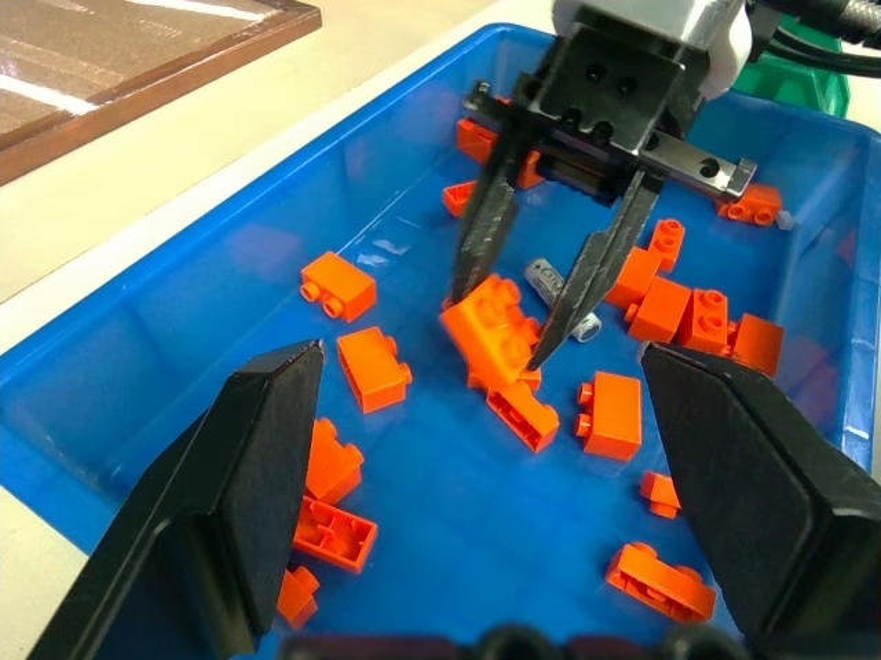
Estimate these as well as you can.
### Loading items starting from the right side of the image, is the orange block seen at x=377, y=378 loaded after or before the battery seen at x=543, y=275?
after

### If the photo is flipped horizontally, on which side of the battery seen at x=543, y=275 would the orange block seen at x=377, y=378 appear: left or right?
right

